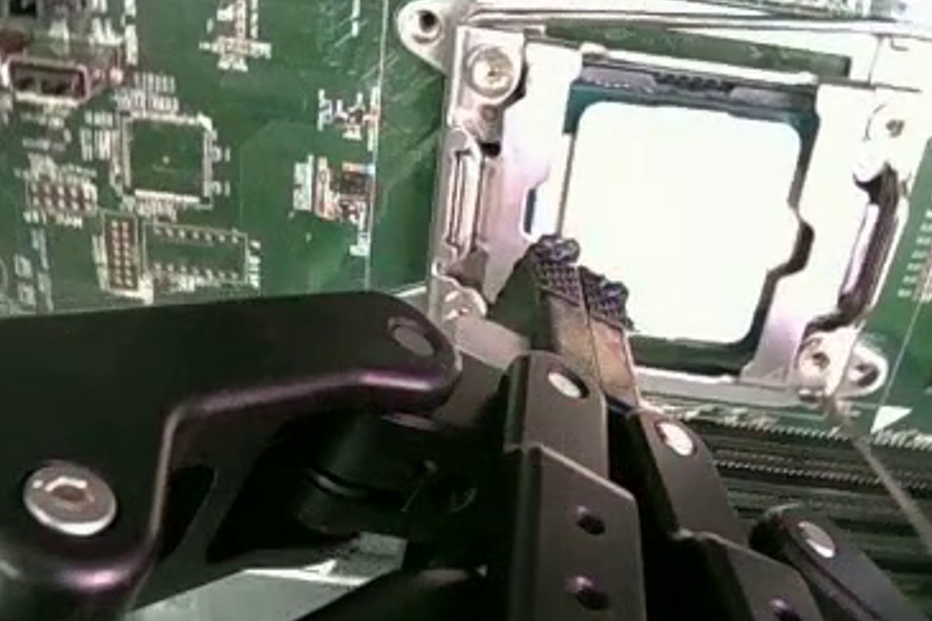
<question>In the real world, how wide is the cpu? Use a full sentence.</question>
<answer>The breadth of the cpu is about 4.1 centimetres.</answer>
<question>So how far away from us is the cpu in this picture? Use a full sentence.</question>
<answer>From the viewpoint of this photo, the cpu is 17.9 centimetres away.</answer>
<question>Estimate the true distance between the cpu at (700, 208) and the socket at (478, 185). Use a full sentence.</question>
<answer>The socket lies at a distance from the cpu of about 3.9 centimetres.</answer>
